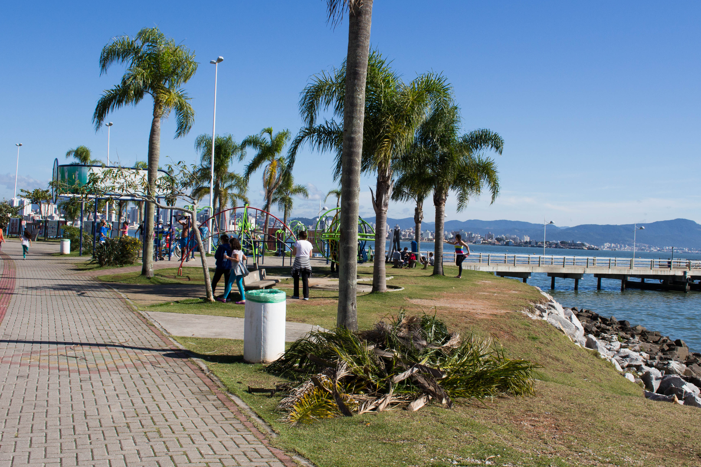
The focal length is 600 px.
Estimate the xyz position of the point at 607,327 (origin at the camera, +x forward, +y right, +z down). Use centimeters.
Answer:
(2230, 978, 357)

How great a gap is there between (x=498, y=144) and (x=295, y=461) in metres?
25.0

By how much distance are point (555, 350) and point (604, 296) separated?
36.2m

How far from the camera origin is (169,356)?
8570 millimetres

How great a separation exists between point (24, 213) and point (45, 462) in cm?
7963

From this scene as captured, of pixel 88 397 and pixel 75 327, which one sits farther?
pixel 75 327

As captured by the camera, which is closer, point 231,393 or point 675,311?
point 231,393

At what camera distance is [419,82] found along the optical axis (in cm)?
1747

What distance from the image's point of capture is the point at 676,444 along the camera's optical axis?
571 centimetres

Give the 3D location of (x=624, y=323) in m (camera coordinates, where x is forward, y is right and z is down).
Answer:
(23.55, 11.04, 3.61)

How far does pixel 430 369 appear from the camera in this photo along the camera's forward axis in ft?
22.4

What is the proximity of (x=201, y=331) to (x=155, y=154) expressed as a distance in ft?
36.5

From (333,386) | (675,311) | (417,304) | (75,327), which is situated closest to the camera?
(333,386)

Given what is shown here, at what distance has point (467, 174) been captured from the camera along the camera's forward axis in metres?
25.3

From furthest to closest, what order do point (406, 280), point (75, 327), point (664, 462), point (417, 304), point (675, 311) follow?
1. point (675, 311)
2. point (406, 280)
3. point (417, 304)
4. point (75, 327)
5. point (664, 462)

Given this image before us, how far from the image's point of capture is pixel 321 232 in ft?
93.8

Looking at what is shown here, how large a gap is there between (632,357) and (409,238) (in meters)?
40.7

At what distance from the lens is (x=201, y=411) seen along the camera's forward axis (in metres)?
6.01

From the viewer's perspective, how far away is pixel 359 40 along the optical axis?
906 cm

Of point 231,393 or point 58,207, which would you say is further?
point 58,207

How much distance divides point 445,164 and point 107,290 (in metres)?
13.9

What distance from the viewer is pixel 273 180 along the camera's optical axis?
4142 centimetres

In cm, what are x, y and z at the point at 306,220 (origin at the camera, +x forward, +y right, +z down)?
(6386, -456, -142)
